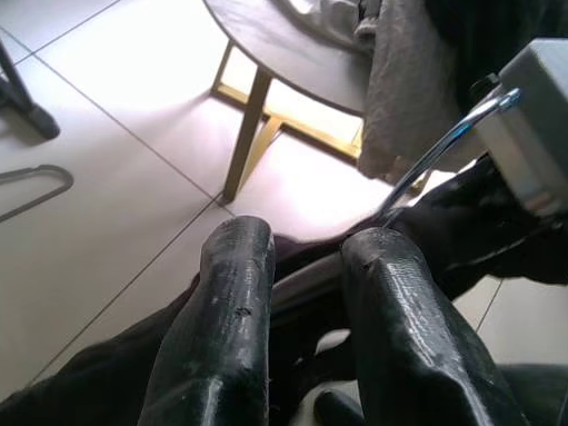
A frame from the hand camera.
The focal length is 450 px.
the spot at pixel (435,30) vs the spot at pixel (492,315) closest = spot at pixel (435,30)
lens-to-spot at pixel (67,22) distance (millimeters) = 1043
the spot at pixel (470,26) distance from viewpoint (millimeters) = 491
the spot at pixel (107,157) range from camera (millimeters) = 915
